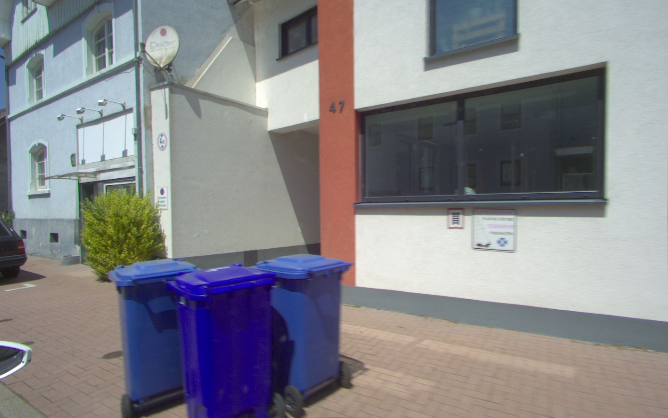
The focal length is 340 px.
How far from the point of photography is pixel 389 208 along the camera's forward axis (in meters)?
4.88

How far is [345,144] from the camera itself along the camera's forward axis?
520 centimetres

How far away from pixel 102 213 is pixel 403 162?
15473 mm

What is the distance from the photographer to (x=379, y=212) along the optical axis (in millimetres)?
4960

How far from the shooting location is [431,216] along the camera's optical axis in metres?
4.55

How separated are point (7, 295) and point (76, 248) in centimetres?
409

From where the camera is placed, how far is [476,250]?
4223 millimetres

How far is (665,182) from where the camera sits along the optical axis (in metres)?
3.29

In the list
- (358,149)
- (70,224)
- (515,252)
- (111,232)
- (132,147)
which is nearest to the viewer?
(515,252)

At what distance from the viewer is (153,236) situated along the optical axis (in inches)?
307

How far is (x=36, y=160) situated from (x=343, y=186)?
1267 cm

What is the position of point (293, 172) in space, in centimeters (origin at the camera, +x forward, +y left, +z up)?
(1079, 129, 131)

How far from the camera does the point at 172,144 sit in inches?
307

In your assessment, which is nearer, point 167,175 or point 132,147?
point 167,175

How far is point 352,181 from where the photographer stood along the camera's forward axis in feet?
16.9

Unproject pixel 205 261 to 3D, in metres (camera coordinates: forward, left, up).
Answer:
(8.43, 3.19, -1.09)

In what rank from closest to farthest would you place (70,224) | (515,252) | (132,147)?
(515,252) → (132,147) → (70,224)

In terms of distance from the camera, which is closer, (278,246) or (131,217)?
(131,217)

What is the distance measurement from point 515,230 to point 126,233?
7.46 meters

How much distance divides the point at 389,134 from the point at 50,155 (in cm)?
1236

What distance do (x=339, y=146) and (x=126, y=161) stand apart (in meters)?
6.06

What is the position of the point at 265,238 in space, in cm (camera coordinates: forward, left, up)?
(992, 201, -64)

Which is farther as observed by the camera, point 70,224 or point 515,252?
point 70,224
